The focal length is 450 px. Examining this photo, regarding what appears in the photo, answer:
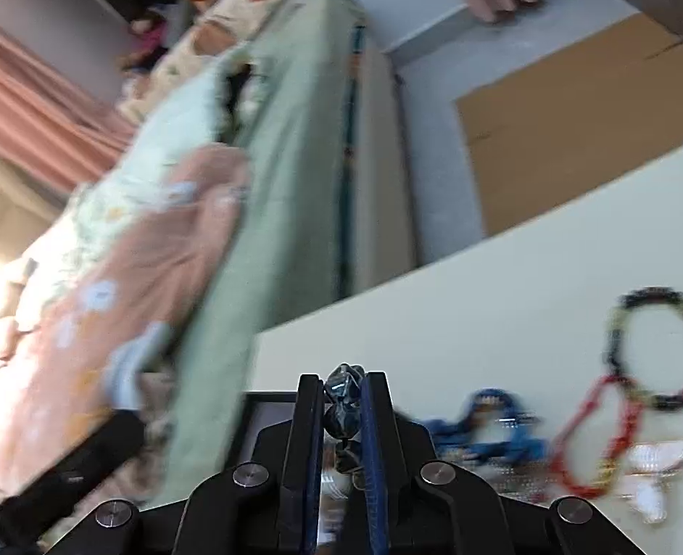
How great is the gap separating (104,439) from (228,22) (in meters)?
1.709

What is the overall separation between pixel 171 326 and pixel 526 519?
48.9cm

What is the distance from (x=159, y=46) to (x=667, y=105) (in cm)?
223.4

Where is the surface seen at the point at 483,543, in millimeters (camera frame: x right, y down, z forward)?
(23, 43, 61)

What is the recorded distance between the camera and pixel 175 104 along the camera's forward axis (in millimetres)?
930

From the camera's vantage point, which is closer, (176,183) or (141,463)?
(141,463)

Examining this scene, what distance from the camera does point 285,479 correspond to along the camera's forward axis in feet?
0.272

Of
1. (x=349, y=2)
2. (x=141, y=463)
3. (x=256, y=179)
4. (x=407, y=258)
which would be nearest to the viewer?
(x=141, y=463)

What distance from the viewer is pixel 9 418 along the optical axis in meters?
0.881

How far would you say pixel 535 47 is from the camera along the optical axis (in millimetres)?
1127

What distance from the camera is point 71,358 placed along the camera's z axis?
54.6 centimetres

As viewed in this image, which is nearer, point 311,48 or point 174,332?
point 174,332

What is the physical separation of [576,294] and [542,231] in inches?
2.18

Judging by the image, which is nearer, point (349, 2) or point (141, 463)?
point (141, 463)

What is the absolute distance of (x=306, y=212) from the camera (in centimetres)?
59.4

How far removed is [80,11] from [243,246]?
2291mm

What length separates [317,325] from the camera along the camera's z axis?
1.205 ft

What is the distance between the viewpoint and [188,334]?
1.700 feet

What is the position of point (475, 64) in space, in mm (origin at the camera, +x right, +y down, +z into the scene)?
(434, -686, 1285)

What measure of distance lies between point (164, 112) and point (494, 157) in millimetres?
792

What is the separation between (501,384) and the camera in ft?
0.769

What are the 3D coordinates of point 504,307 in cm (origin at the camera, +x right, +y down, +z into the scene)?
(10.0, 1.8, 26.0)

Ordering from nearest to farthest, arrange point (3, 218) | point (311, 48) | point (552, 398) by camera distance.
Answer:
point (552, 398), point (311, 48), point (3, 218)
